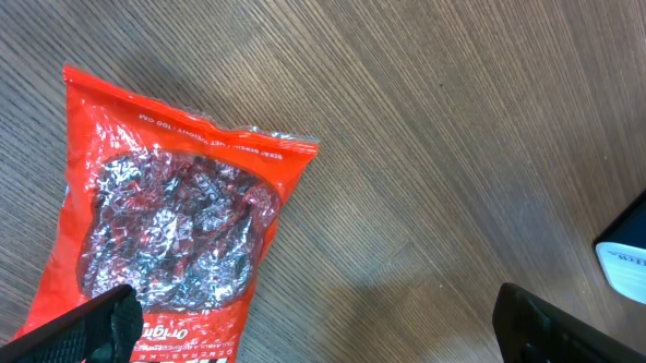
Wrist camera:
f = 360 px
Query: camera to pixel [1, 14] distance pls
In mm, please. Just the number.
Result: 140
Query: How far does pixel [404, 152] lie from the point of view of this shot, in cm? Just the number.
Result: 22.6
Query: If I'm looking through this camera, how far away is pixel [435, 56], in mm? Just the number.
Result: 216
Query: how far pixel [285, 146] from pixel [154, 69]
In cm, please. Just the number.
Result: 7.1
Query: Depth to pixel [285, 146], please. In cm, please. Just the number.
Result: 17.3
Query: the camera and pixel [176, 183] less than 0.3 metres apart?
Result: Yes.
